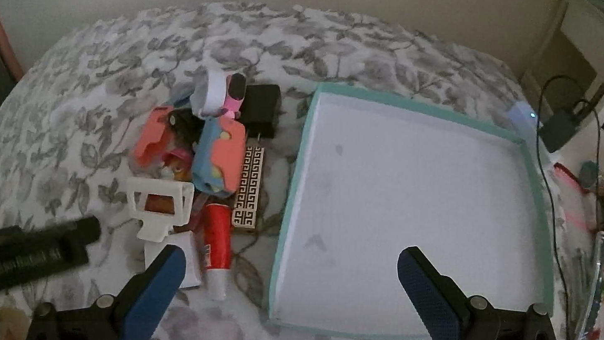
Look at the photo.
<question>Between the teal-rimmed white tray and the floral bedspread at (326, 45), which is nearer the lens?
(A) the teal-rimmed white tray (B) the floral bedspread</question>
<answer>A</answer>
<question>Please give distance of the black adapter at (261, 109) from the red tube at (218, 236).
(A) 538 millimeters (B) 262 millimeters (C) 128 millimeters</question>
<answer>C</answer>
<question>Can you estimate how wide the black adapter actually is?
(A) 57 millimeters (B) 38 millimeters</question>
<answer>B</answer>
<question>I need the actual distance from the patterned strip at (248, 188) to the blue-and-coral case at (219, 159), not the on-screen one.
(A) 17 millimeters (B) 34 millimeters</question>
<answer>B</answer>
